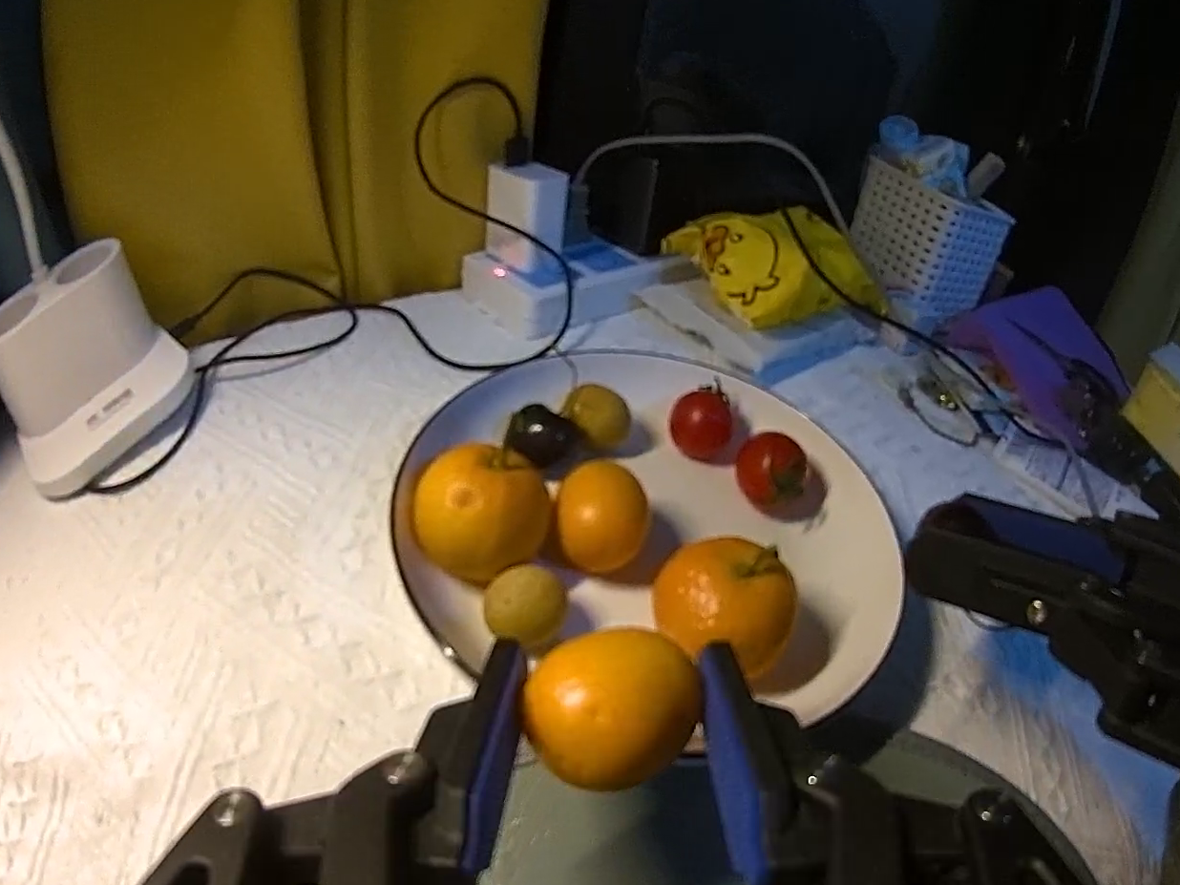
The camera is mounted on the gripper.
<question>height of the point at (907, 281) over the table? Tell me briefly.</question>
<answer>Its height is 4 cm.</answer>
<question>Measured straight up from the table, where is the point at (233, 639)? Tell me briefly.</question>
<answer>Its height is 0 cm.</answer>
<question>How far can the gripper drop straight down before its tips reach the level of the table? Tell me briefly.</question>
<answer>The tips are 4 cm up.</answer>
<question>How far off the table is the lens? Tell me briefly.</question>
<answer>The camera is at 16 cm.</answer>
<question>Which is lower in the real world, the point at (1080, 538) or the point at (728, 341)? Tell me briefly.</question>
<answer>The point at (728, 341) is lower.</answer>
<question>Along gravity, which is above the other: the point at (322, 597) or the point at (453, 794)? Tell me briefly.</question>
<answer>The point at (453, 794) is higher.</answer>
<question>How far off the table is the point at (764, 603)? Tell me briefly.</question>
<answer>Its height is 4 cm.</answer>
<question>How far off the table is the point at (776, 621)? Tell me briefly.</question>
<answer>Its height is 3 cm.</answer>
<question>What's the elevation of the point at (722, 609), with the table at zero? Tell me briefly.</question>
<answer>It's 4 cm up.</answer>
